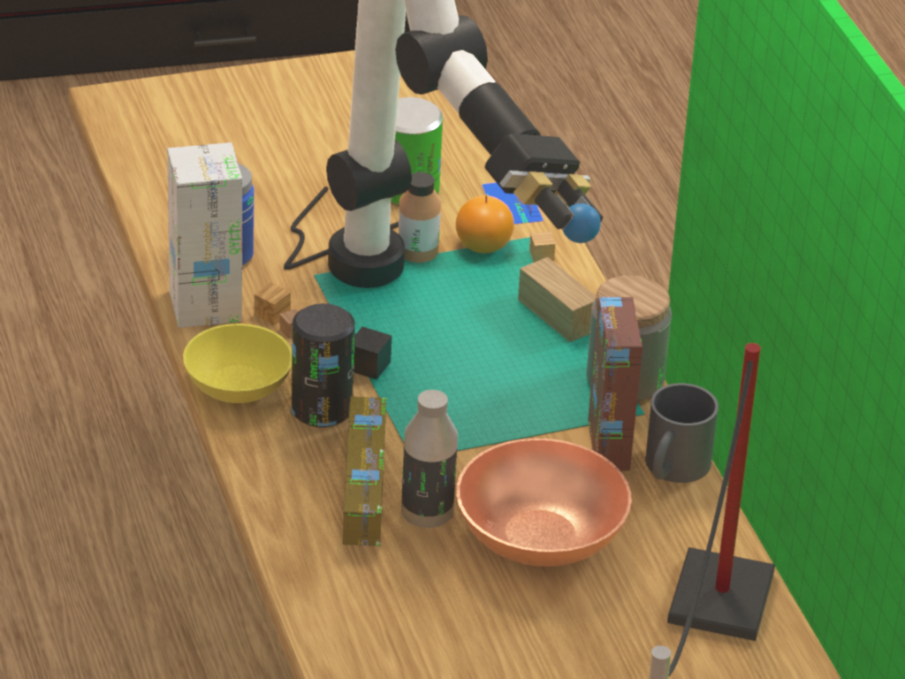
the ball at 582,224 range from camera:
3.1 m
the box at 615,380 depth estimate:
3.2 m
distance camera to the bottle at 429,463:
3.2 m
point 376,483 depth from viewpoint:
3.2 m
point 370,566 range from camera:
3.2 m
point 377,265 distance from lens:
3.5 m
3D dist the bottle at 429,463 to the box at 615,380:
0.2 m
